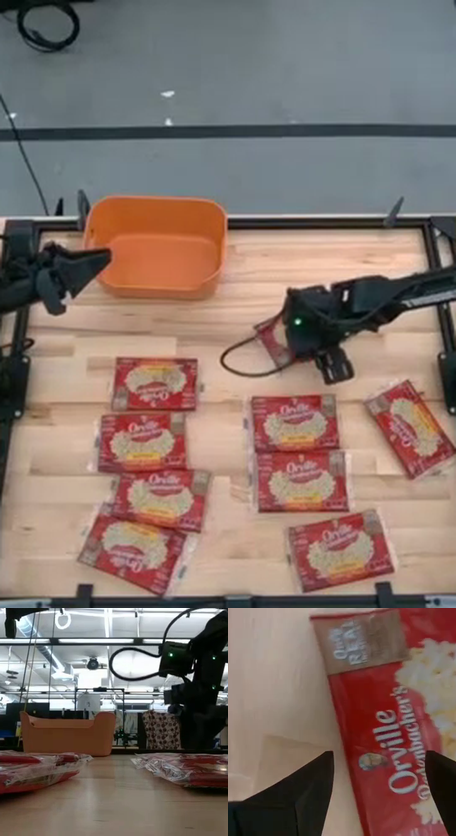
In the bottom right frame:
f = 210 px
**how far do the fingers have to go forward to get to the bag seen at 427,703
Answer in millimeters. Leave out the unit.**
27

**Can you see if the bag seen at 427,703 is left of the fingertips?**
No.

